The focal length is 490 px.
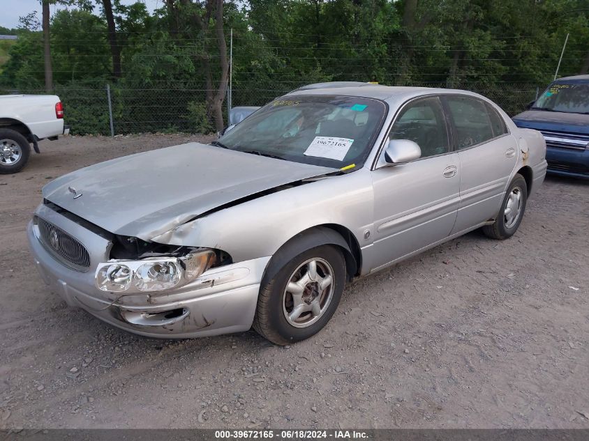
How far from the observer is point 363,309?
3.81 meters

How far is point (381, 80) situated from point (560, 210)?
10.1 meters

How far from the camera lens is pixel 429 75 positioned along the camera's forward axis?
16309 millimetres

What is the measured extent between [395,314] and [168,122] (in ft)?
37.1

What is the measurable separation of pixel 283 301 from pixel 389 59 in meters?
14.1

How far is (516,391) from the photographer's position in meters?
2.88

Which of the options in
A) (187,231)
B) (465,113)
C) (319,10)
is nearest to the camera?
(187,231)

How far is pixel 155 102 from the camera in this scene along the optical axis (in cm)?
1360

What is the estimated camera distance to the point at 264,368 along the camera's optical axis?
3072 mm

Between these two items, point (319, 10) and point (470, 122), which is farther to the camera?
point (319, 10)

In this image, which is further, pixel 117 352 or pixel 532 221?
pixel 532 221

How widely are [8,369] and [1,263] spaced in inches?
70.4

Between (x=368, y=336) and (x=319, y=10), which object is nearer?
(x=368, y=336)

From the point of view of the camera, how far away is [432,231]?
414 cm

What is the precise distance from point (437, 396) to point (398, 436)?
42cm

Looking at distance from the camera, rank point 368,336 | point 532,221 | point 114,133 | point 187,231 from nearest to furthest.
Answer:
point 187,231
point 368,336
point 532,221
point 114,133

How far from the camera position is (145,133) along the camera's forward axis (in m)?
13.4

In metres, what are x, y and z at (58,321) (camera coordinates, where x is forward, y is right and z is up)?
(3.52, -1.69, -0.72)

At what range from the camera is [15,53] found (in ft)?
59.5

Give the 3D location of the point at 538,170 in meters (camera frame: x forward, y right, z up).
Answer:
(5.52, 2.73, 0.56)

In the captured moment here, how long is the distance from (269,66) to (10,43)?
1233 cm

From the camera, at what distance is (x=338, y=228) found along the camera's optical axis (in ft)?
11.2

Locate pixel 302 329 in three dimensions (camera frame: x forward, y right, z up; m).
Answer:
(3.27, 0.05, -0.73)
